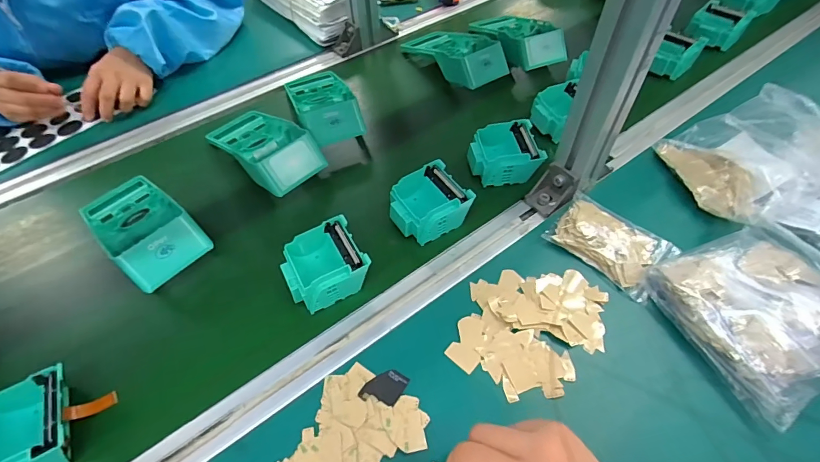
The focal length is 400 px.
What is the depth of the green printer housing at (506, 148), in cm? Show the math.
Endpoints: (466, 155), (547, 155)
Physical span ~ 10.1 cm
Span in the image = 547 - 466 = 81 px
Depth = focal length * physical span / span in the image = 400 * 10.1 / 81 = 49.9 cm
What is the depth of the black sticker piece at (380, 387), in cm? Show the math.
Endpoints: (358, 395), (409, 379)
Physical span ~ 4.7 cm
Span in the image = sqrt((409 - 358)**2 + (395 - 379)**2) = 53 px
Depth = focal length * physical span / span in the image = 400 * 4.7 / 53 = 35.5 cm
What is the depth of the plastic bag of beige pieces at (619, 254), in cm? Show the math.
Endpoints: (545, 231), (645, 301)
Physical span ~ 12.8 cm
Span in the image = sqrt((645 - 545)**2 + (301 - 231)**2) = 122 px
Depth = focal length * physical span / span in the image = 400 * 12.8 / 122 = 42.0 cm
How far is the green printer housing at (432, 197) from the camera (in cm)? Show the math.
Endpoints: (400, 231), (457, 182)
Physical span ~ 8.7 cm
Span in the image = sqrt((457 - 400)**2 + (231 - 182)**2) = 75 px
Depth = focal length * physical span / span in the image = 400 * 8.7 / 75 = 46.4 cm
